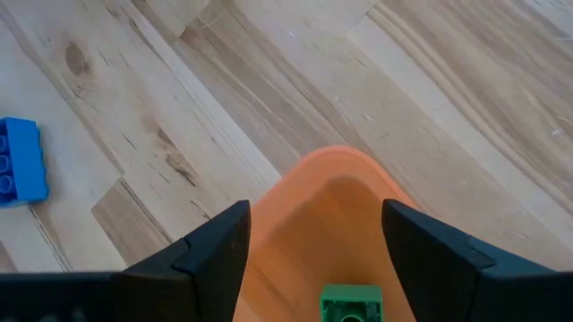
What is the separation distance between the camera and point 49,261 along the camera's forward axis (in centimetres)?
22.8

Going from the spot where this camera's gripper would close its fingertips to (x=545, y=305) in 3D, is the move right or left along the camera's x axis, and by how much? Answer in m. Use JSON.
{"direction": "right", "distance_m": 0.029}

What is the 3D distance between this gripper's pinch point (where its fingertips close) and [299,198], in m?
0.073

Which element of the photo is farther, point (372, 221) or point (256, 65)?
point (256, 65)

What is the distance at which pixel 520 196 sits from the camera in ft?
0.505

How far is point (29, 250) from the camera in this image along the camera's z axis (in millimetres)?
233

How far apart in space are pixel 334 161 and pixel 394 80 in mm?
59

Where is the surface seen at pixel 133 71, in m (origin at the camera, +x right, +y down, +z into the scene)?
(-0.117, -0.068, 0.215)

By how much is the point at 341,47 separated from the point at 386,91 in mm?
39

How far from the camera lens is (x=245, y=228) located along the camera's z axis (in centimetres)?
9.6

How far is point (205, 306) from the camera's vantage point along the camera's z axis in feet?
0.218

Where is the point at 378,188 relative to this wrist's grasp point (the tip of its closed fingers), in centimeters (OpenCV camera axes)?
(4.0, -0.3, 6.2)

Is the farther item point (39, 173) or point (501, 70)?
point (39, 173)

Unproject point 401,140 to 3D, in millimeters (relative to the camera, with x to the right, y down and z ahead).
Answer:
(64, -12, 169)

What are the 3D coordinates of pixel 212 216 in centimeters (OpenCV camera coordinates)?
(-5.3, 3.6, 19.5)

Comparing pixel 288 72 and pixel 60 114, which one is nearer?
pixel 288 72

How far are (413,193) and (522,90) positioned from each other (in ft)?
0.260

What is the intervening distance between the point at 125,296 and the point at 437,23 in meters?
0.193

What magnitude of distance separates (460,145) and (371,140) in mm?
49

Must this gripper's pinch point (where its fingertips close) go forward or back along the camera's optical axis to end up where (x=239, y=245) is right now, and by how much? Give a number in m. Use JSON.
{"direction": "back", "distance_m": 0.020}

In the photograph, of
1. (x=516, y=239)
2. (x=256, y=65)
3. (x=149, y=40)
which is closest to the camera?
(x=516, y=239)

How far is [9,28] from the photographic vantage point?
250 millimetres

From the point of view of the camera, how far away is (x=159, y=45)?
21.1cm

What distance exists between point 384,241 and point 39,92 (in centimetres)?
29.0

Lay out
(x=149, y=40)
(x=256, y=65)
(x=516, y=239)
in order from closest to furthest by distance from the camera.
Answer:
(x=516, y=239) < (x=256, y=65) < (x=149, y=40)

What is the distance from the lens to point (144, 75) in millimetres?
213

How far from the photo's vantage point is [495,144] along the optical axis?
0.517 feet
